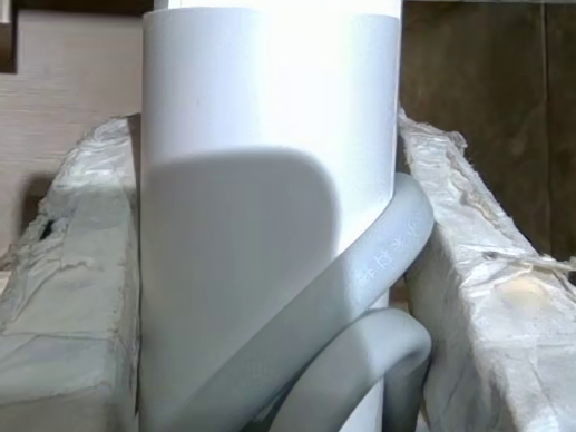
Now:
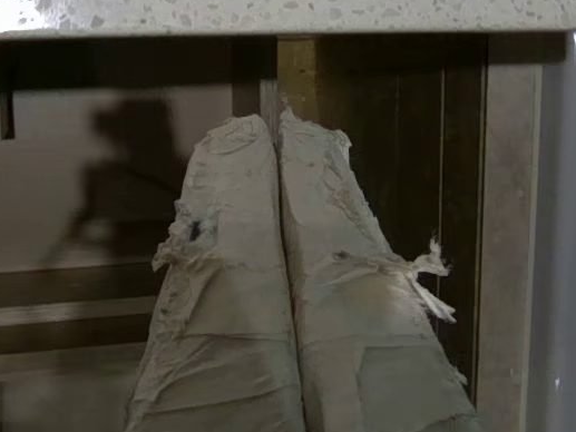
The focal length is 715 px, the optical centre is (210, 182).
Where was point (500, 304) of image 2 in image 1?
out of view
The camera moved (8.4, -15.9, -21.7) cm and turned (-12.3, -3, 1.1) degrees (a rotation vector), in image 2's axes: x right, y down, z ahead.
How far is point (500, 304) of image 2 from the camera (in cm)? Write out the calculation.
Match in image 1: out of view, so can't triangulate
Depth: about 56.2 cm
